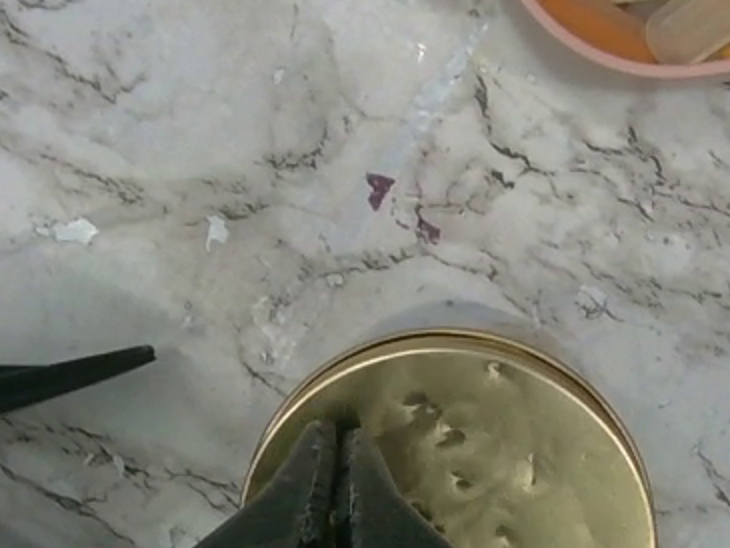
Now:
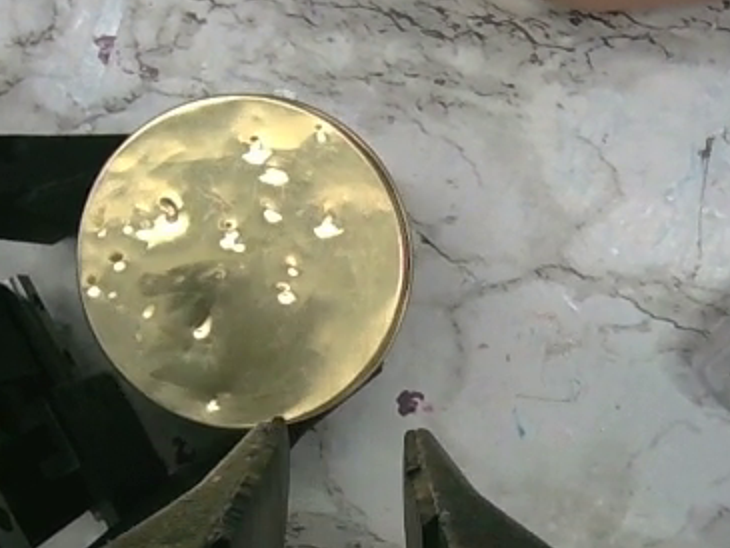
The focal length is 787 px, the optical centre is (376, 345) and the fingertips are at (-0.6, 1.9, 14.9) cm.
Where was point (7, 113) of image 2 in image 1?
[241, 241]
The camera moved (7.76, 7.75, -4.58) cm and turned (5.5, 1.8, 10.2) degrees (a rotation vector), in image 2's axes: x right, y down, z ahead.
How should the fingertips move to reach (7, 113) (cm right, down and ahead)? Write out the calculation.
In image 1: (241, 241)
Lens distortion: small
Without the rotation = (241, 241) rotated by (-5.5, -1.8, -10.2) degrees = (207, 344)
Parallax in y = 344 - 113 = 231 px
Pixels from centre = 344 - 345 = -1 px
Depth = (focal length · move down - pixels from centre · move ahead) / parallax = (787 · 7.75 - (-1) · (-4.58)) / 231 = (6099.25 - 4.58) / 231 = 6094.67 / 231 = 26.4 cm
Right of the camera ≈ -12.5 cm
Down from the camera ≈ -7.9 cm
From the fingertips = (right, down, depth) - fingertips = (-12.5, -7.9, 26.4) - (-0.6, 1.9, 14.9) = (-11.9, -9.8, 11.5) cm
Between the fingers? no
